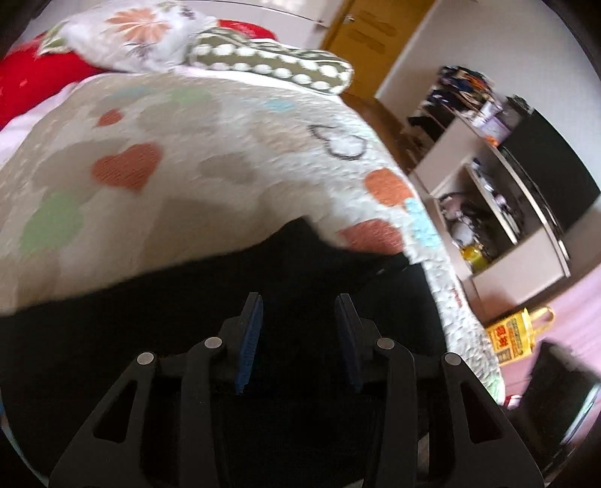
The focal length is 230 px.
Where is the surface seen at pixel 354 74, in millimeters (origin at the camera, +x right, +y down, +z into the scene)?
(696, -2088, 2186)

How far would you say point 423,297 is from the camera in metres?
0.21

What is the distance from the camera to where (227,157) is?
10.03 inches

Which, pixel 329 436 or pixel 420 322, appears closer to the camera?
pixel 329 436

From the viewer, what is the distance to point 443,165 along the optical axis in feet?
4.19

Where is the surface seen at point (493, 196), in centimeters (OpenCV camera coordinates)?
(116.4, -29.3, 98.3)

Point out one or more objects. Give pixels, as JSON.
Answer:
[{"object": "door", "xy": [375, 33]}, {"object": "red blanket", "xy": [33, 82]}, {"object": "yellow bag", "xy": [515, 338]}]

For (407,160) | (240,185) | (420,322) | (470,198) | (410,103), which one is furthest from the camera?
(410,103)

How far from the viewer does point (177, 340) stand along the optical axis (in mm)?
114

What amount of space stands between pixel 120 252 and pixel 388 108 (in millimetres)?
3069

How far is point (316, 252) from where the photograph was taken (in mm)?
184

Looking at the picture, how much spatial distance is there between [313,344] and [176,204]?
17.2 centimetres

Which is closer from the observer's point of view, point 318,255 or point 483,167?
point 318,255

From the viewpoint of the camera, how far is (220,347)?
73 mm

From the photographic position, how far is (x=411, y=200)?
13.10 inches

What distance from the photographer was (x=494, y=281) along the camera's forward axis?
3.085 ft

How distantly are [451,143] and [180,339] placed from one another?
1.70 metres

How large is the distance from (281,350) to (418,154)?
2168mm
